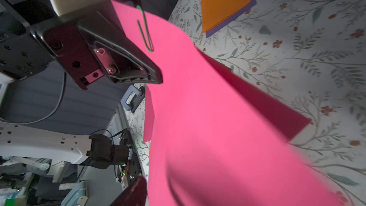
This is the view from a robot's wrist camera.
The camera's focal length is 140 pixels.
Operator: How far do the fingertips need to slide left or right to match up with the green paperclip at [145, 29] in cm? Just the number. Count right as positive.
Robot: -4.2
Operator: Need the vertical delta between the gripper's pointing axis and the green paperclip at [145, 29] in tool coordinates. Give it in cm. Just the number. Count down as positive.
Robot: -8.5
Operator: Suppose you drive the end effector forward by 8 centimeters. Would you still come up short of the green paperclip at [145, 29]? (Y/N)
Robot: N.
